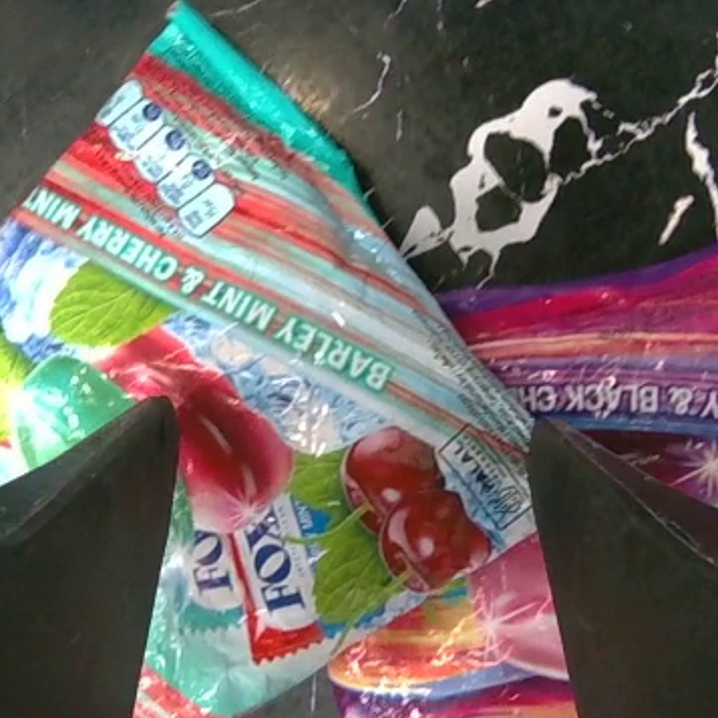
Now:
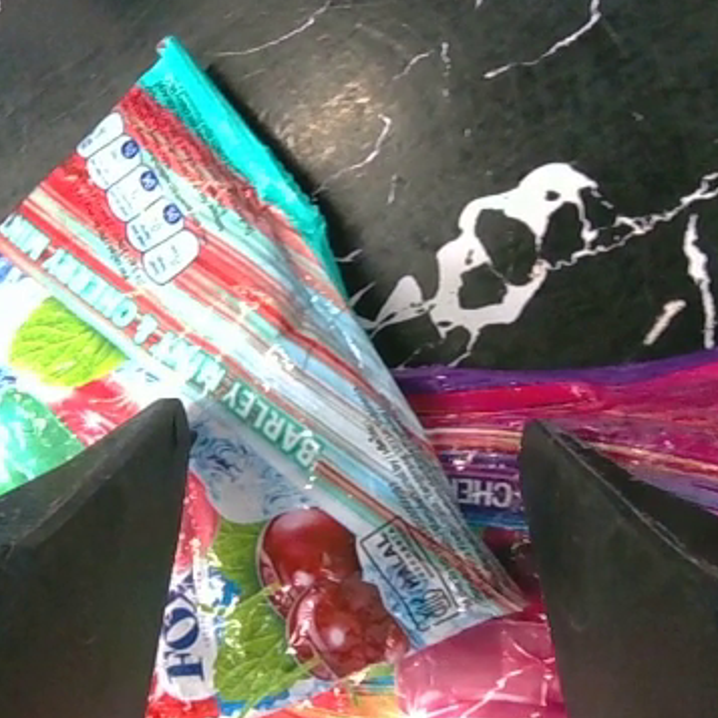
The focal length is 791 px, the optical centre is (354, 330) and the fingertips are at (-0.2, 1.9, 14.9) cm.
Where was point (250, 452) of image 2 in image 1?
[314, 384]
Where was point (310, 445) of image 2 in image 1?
[380, 368]
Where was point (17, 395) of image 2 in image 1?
[63, 361]
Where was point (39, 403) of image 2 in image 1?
[87, 365]
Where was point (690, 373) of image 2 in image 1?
[710, 262]
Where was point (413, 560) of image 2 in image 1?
[488, 462]
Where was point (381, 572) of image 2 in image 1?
[461, 478]
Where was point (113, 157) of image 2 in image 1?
[135, 122]
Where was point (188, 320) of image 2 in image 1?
[233, 266]
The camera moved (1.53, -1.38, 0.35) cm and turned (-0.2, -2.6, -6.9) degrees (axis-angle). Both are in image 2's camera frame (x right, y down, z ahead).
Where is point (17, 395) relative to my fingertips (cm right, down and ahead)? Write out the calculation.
In image 1: (63, 361)
Lens distortion: small
With the camera's turn undone = (63, 361) rotated by (0.2, 2.6, 6.9) degrees = (102, 325)
Disparity in x = 102 - 17 = 85 px
Pixels from centre = 102 - 354 = -252 px
Depth = (focal length · move right - pixels from centre · move ahead) / disparity = (791 · 1.53 - (-252) · 0.35) / 85 = (1210.23 - (-88.2)) / 85 = 1298.43 / 85 = 15.3 cm
Right of the camera = (x - centre x) · depth / focal length = (17 - 354) · 15.3 / 791 = -6.5 cm
Down from the camera = (y - centre y) · depth / focal length = (395 - 330) · 15.3 / 791 = 1.3 cm
Offset = (right, down, depth) - fingertips = (-6.5, 1.3, 15.3) - (-0.2, 1.9, 14.9) = (-6.3, -0.6, 0.4) cm
If I closed now, would that point be between the fingertips? no
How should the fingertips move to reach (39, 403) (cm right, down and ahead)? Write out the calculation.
In image 1: (87, 365)
Lens distortion: small
With the camera's turn undone = (87, 365) rotated by (0.2, 2.6, 6.9) degrees = (124, 332)
Disparity in x = 124 - 39 = 85 px
Pixels from centre = 124 - 354 = -230 px
Depth = (focal length · move right - pixels from centre · move ahead) / disparity = (791 · 1.53 - (-230) · 0.35) / 85 = (1210.23 - (-80.5)) / 85 = 1290.73 / 85 = 15.2 cm
Right of the camera = (x - centre x) · depth / focal length = (39 - 354) · 15.2 / 791 = -6.1 cm
Down from the camera = (y - centre y) · depth / focal length = (403 - 330) · 15.2 / 791 = 1.4 cm
Offset = (right, down, depth) - fingertips = (-6.1, 1.4, 15.2) - (-0.2, 1.9, 14.9) = (-5.9, -0.5, 0.3) cm
If I closed now, would that point be between the fingertips? no
